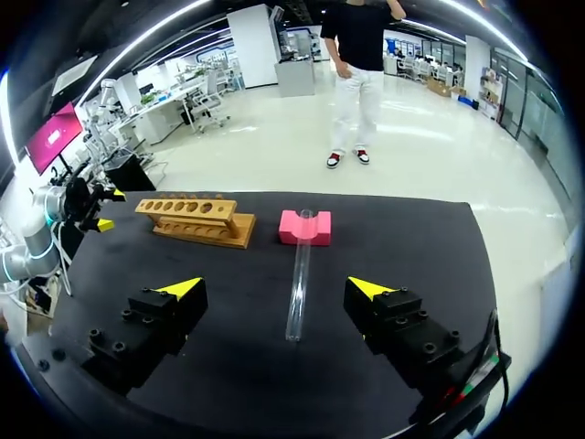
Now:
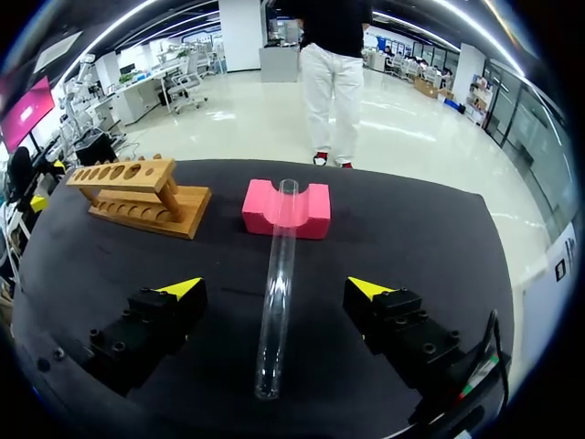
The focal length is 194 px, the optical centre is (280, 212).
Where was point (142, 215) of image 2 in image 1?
[206, 233]
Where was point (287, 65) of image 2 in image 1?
[303, 78]
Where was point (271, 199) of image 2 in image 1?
[295, 222]
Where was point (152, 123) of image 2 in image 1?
[178, 142]
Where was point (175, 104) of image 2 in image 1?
[198, 123]
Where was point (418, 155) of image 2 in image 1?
[434, 159]
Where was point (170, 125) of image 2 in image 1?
[196, 144]
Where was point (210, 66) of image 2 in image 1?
[228, 83]
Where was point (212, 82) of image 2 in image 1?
[232, 99]
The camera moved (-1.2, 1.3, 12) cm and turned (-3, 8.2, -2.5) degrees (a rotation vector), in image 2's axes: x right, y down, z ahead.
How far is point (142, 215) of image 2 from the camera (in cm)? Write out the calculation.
Same point in image 1: (206, 233)
Lens distortion: too large to triangulate
Depth by eye ≈ 20.3 cm
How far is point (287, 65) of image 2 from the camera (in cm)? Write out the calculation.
Same point in image 1: (303, 78)
Lens distortion: too large to triangulate
Depth by eye ≈ 274.8 cm
